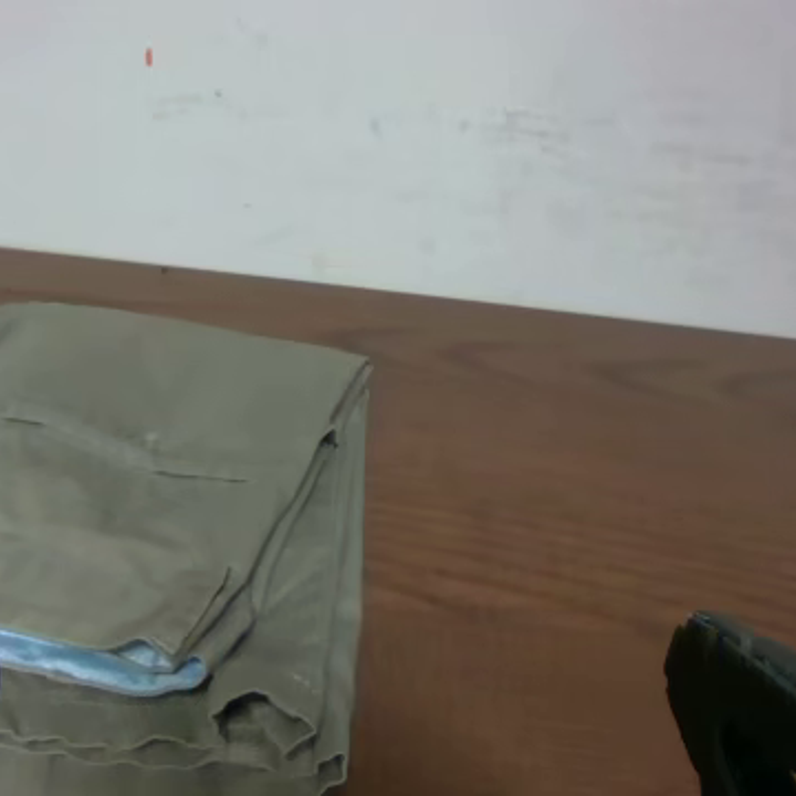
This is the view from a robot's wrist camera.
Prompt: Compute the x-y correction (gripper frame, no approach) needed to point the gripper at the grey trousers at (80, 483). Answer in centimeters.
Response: 11.6 cm to the left, 10.7 cm down.

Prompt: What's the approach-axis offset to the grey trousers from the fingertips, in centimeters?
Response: 20.7 cm.

